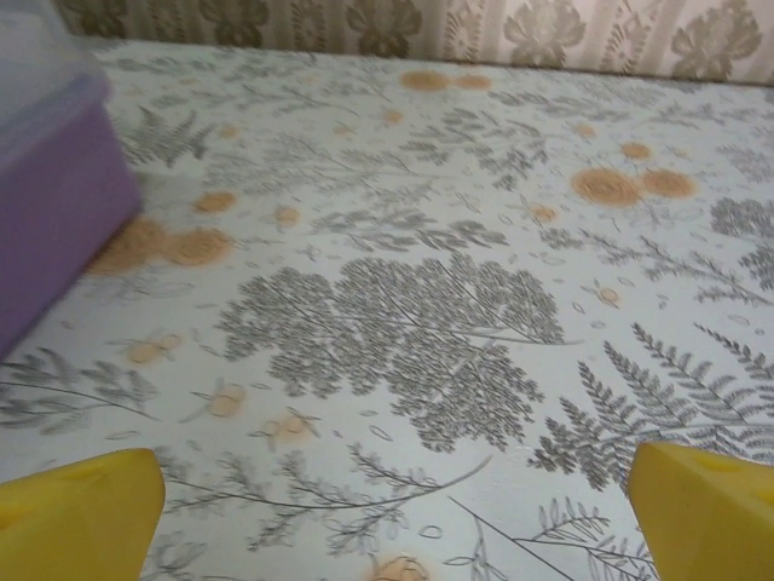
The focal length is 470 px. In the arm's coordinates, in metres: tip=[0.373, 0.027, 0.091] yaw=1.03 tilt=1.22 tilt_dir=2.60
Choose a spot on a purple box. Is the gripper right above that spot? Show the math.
Purple box: pixel (68, 187)
Going straight down, the gripper lands at: (392, 575)
Gap right in the picture ≈ -0.145 m
Gap up in the picture ≈ 0.142 m
Picture right, in the arm's axes = (cos(yaw), sin(yaw)) = (cos(1.03), sin(1.03)) = (0.515, 0.857)
Picture up, in the arm's axes = (-sin(yaw), cos(yaw)) = (-0.857, 0.515)
Move = gap right * picture right + gap up * picture up = -0.145 * (0.515, 0.857) + 0.142 * (-0.857, 0.515) = (-0.196, -0.051) m
Target = tip + move = (0.373, 0.027) + (-0.196, -0.051) = (0.177, -0.024) m
Length of the move = sqrt((-0.196)^2 + (-0.051)^2) = 0.203 m
Lined up (within 0.02 m)? 0.203 >= 0.02, so no
